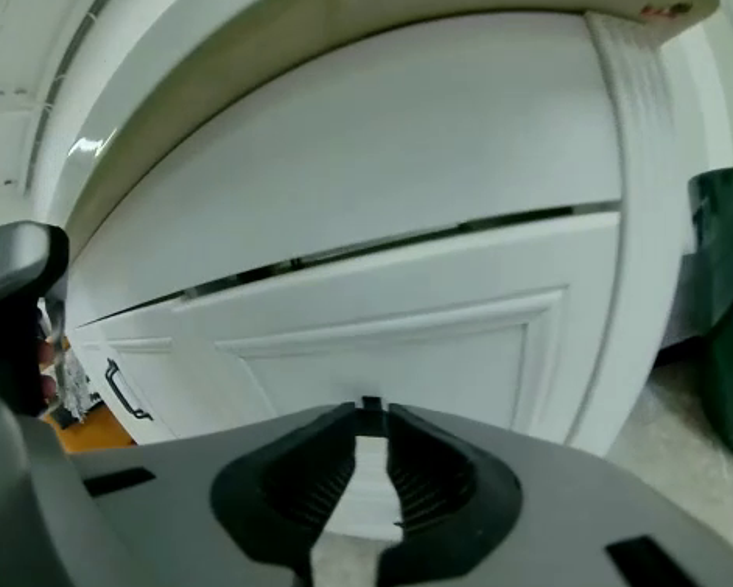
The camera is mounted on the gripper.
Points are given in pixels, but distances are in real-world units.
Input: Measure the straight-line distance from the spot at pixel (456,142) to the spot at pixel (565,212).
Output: Approx. 5.9 centimeters
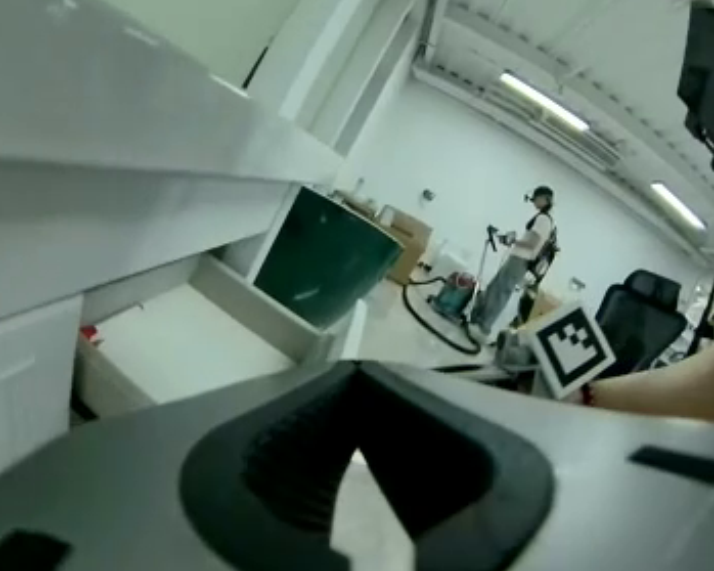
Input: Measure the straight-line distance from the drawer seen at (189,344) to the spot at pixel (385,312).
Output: Approx. 194.0 centimeters
